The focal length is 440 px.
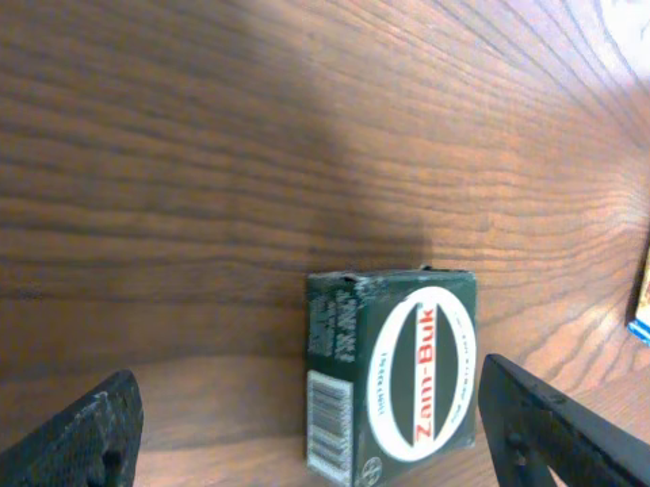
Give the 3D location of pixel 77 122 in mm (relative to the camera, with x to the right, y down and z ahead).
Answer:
(-57, -28, 97)

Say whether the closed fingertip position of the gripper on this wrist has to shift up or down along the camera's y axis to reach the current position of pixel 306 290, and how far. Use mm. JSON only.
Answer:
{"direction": "up", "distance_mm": 19}

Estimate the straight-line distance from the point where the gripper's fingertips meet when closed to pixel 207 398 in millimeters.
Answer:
37

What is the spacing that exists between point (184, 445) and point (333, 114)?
11.3 cm

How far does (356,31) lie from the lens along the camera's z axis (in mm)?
160

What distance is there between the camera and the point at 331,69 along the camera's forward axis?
0.151 metres

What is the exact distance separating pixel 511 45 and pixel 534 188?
0.263 ft

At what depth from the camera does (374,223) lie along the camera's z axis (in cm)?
16.6

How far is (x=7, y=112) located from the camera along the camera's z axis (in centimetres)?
8.8

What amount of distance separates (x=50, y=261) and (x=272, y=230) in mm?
61

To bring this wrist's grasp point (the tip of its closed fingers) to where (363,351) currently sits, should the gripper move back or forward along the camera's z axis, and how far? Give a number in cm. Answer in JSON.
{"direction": "forward", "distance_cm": 2.8}

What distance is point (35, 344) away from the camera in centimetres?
9.1

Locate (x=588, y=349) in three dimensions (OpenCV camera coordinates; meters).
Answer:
(0.182, 0.074, 0.315)

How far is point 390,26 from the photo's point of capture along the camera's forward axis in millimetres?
173

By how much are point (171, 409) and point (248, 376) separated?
0.024m

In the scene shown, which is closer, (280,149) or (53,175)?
(53,175)

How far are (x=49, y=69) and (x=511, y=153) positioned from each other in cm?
21.8

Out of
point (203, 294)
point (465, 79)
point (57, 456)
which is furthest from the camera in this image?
point (465, 79)

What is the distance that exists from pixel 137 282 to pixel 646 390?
1.537 ft

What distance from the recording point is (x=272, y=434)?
5.28 inches

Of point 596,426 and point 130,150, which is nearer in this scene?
point 596,426

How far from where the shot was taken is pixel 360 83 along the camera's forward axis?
162 millimetres

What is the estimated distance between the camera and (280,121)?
0.137m

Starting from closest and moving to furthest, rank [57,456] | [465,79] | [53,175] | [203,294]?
[57,456] < [53,175] < [203,294] < [465,79]

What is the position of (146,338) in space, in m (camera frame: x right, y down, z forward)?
(-0.045, 0.024, 0.108)

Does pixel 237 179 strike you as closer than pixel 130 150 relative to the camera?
No

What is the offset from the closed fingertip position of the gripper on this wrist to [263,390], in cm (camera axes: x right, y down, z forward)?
(-1.3, 1.0, 3.7)
